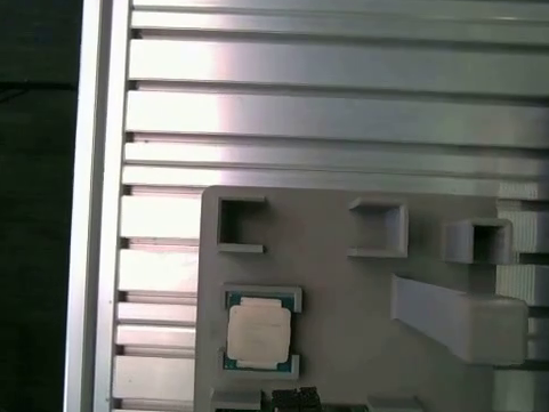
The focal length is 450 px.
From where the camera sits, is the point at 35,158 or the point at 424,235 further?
the point at 35,158

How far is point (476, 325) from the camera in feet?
0.621

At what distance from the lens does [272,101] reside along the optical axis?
0.347m

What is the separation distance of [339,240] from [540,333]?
0.549ft

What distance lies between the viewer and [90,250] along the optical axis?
33.6 centimetres

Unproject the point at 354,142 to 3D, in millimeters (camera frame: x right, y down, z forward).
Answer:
(60, -48, 345)

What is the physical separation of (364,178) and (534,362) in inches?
7.39

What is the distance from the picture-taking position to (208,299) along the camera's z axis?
32.6 centimetres

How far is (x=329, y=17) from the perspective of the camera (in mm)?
353

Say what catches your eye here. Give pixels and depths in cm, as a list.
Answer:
- cpu (257,333): 31.0 cm

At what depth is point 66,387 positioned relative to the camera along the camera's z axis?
12.87 inches

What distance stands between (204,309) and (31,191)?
1056 mm

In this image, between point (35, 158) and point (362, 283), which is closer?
point (362, 283)

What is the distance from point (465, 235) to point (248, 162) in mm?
161

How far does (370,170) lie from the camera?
0.344m

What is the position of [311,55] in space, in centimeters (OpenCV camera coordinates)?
(2.8, -11.4, 35.0)

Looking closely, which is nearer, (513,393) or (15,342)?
(513,393)

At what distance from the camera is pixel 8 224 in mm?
1182
